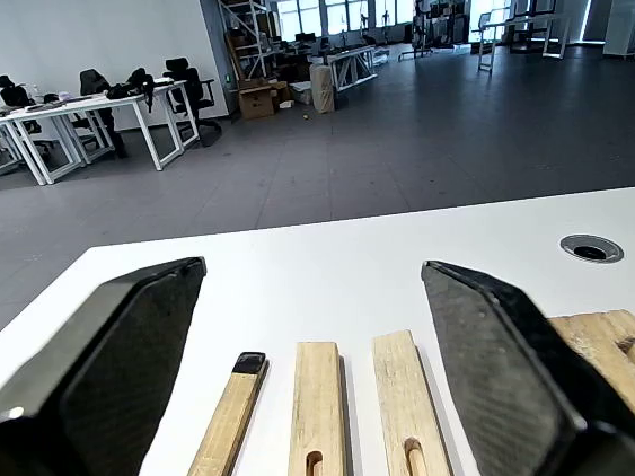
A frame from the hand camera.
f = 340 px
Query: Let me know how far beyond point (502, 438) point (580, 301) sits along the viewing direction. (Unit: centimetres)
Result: approx. 26.4 centimetres
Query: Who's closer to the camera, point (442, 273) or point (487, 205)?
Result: point (442, 273)
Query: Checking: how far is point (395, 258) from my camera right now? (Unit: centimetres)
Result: approx. 42.6 centimetres
